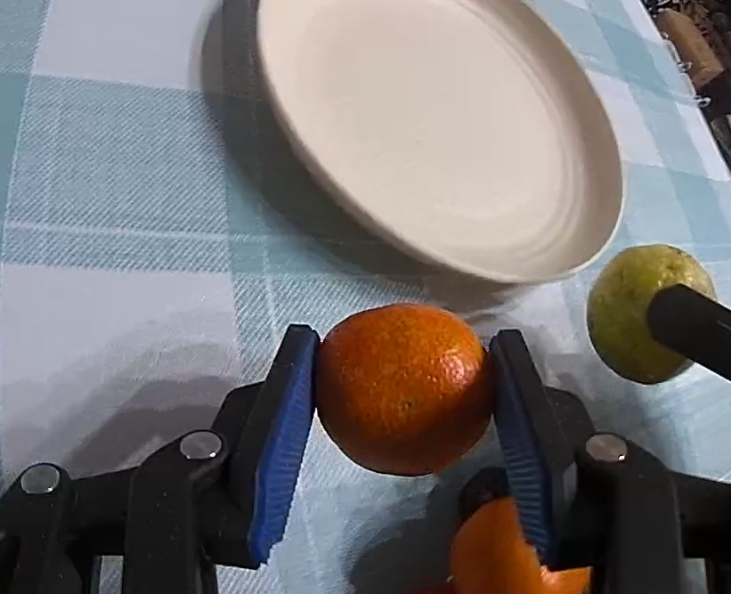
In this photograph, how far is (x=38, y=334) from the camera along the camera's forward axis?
155 mm

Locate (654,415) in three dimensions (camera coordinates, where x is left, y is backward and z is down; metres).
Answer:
(-0.159, -0.273, 0.073)

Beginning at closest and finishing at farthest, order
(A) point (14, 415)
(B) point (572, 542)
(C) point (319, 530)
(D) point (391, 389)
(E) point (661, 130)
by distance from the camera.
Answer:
(B) point (572, 542), (D) point (391, 389), (A) point (14, 415), (C) point (319, 530), (E) point (661, 130)

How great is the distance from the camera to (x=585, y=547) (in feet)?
0.228

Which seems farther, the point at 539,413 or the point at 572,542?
the point at 539,413

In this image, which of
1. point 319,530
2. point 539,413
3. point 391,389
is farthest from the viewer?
point 319,530

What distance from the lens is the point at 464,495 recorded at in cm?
19.7

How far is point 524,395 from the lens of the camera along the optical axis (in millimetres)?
95

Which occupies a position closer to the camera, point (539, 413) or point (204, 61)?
point (539, 413)

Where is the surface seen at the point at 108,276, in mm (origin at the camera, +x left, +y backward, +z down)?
(87, -172, -4)

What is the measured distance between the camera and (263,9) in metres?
0.199

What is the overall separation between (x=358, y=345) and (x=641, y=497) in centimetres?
6.5

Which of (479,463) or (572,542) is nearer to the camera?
(572,542)

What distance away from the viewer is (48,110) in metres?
0.175

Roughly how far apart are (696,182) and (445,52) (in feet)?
0.860

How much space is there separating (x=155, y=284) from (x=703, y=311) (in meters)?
0.191

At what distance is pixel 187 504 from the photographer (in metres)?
0.071

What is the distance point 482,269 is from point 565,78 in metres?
0.173

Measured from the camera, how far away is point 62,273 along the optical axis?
6.47 inches

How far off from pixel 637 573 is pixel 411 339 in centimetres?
6.8

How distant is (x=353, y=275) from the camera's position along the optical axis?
217 millimetres

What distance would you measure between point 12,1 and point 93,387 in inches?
6.63

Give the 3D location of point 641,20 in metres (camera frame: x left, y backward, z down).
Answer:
(-0.292, -0.470, -0.283)
